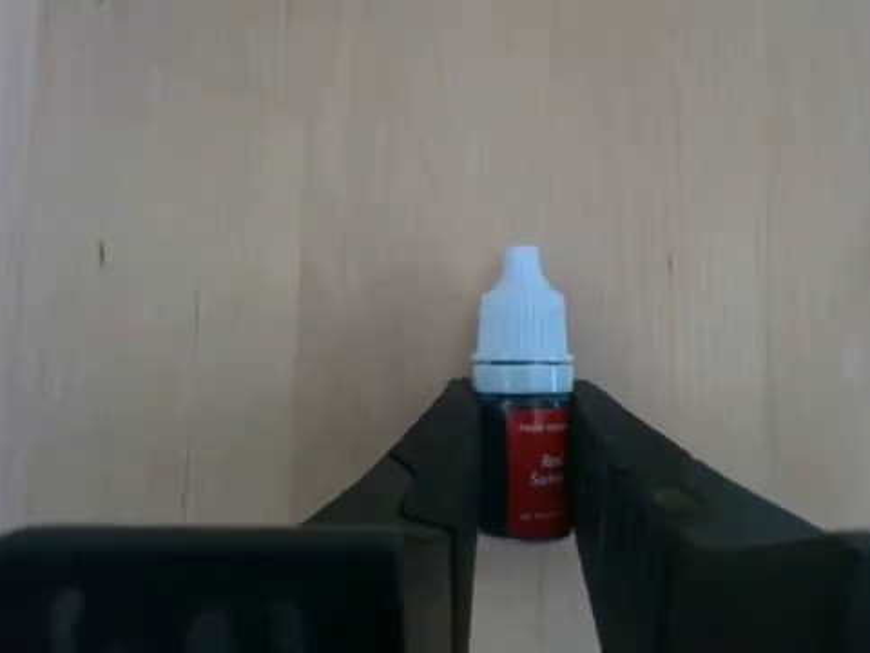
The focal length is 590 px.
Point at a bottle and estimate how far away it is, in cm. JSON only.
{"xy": [524, 374], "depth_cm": 9.6}
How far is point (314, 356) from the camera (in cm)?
10.3
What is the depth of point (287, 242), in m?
0.103
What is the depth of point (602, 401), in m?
0.097
